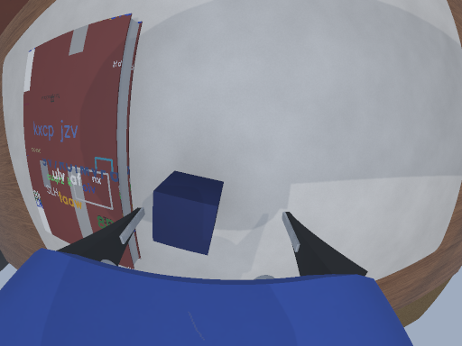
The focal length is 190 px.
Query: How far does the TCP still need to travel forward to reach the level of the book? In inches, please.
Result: 0.5 inches
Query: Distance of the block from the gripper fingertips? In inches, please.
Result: 0.6 inches
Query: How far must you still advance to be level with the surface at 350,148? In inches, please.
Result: 0.7 inches
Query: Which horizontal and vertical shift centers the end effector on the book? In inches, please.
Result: left: 3.4 inches, then up: 1.9 inches
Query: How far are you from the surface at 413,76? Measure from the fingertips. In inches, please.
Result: 6.9 inches
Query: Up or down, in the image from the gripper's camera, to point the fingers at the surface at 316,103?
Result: up
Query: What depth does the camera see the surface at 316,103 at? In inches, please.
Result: 3.9 inches
